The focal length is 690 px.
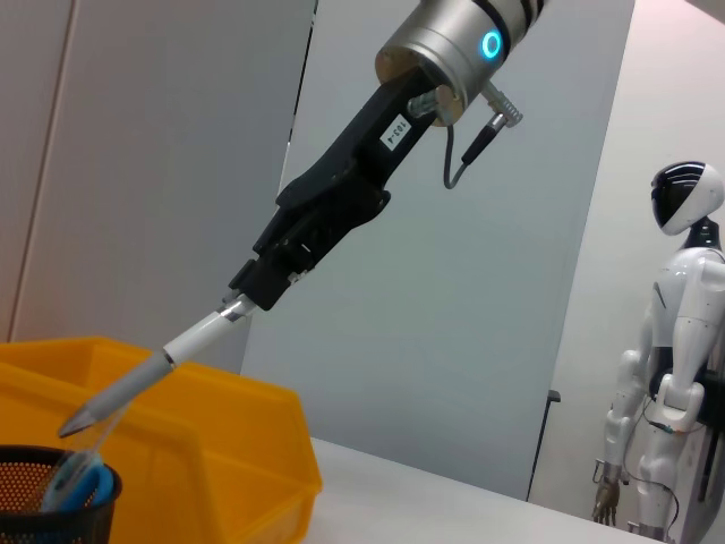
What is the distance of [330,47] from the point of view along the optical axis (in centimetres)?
89.2

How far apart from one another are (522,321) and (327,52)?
426 mm

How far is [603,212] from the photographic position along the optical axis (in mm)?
2510

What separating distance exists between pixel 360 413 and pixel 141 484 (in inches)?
20.48

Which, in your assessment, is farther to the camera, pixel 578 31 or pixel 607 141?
pixel 607 141

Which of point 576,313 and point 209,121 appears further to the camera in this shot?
point 576,313

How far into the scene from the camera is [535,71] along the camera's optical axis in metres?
0.872

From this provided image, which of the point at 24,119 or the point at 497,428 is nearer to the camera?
the point at 24,119

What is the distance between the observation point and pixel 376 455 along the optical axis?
89.4 centimetres

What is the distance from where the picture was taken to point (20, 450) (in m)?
0.345

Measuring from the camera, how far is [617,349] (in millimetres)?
2470

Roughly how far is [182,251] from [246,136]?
162mm

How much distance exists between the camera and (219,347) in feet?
2.721

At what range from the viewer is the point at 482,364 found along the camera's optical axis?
0.885 meters

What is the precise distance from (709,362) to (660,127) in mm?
978

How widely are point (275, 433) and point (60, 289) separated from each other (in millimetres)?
210

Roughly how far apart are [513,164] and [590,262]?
176.7cm

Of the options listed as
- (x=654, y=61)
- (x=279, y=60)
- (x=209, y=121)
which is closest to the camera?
(x=209, y=121)

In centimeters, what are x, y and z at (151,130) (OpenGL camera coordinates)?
(-18.1, 12.9, -61.9)

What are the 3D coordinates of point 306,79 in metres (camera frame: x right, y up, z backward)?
(-0.062, 0.252, -0.895)

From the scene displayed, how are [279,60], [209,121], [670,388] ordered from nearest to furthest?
1. [209,121]
2. [279,60]
3. [670,388]

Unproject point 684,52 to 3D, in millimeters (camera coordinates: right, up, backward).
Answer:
(1162, 783, -2451)

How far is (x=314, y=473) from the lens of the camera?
500 mm
